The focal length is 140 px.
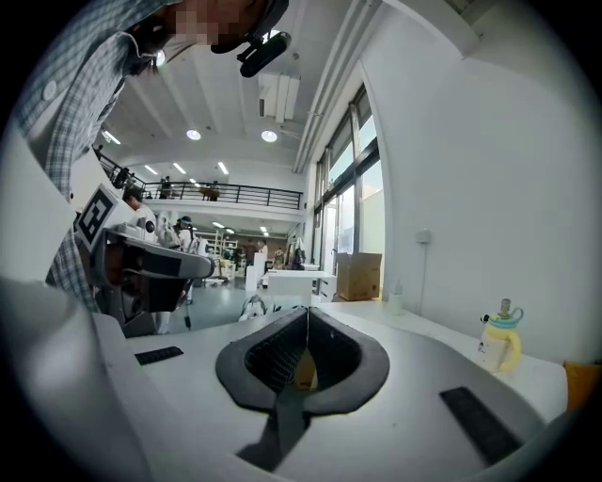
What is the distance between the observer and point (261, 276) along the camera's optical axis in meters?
4.084

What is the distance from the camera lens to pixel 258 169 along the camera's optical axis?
5.121m

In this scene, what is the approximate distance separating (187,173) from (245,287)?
5251 millimetres

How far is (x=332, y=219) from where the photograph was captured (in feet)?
11.358

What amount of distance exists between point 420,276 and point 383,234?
924 millimetres

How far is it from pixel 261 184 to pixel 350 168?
3901 millimetres

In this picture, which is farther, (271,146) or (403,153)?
(271,146)

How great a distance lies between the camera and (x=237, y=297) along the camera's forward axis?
271.1cm

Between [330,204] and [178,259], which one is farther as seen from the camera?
[330,204]

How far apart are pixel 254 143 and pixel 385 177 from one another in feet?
18.623

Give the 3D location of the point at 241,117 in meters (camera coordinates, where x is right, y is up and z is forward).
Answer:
(-2.174, 3.976, 3.563)

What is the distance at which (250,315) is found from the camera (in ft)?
4.510

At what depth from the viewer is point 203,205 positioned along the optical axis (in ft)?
15.079

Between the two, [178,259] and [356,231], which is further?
[356,231]

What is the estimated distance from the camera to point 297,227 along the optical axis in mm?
5421

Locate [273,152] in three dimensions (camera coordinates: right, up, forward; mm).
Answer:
(-1370, 3413, 5096)

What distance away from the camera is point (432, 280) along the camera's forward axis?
68.9 centimetres
